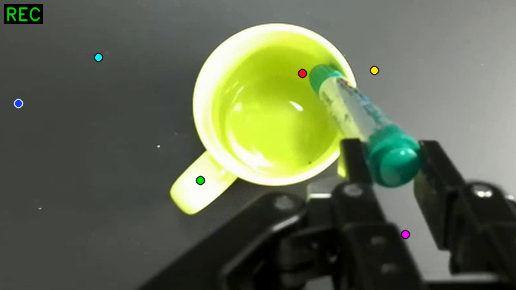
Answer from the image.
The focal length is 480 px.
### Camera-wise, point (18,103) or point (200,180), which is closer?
point (200,180)

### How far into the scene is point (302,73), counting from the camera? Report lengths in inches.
12.1

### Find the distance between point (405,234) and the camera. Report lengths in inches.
13.1

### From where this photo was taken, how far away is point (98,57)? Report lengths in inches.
13.8

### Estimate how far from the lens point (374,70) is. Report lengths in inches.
13.4

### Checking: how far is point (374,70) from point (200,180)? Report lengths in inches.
6.3

